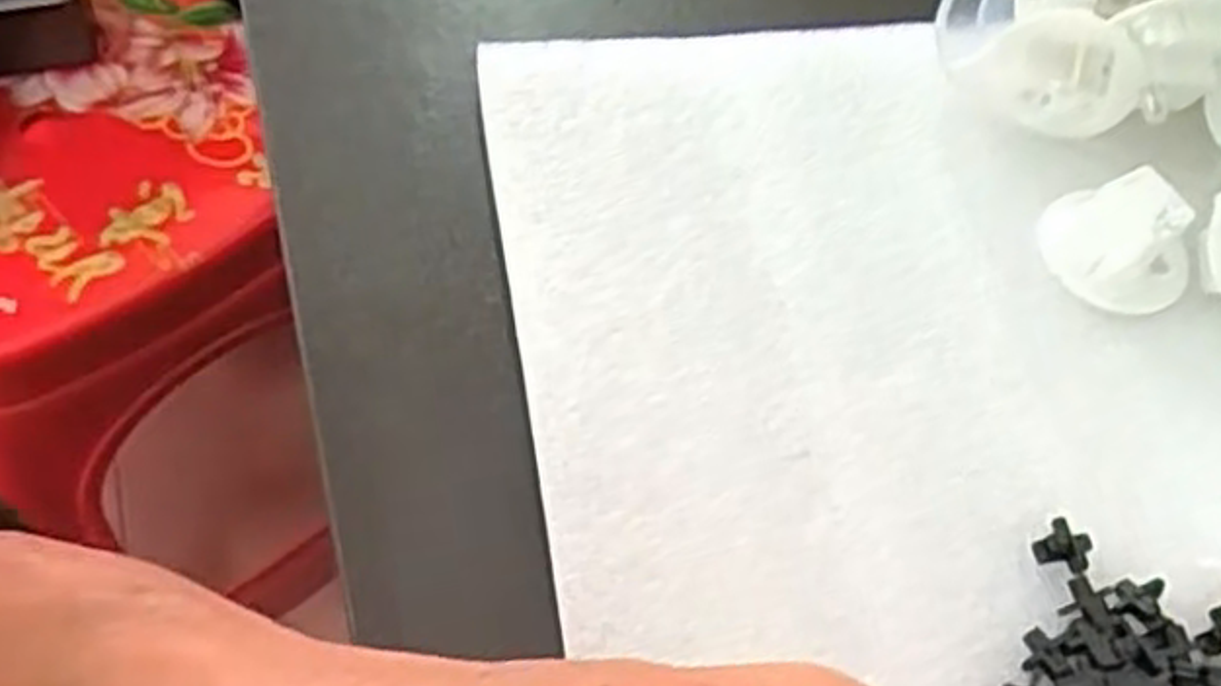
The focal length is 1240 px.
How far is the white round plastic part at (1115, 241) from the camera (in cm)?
26.5
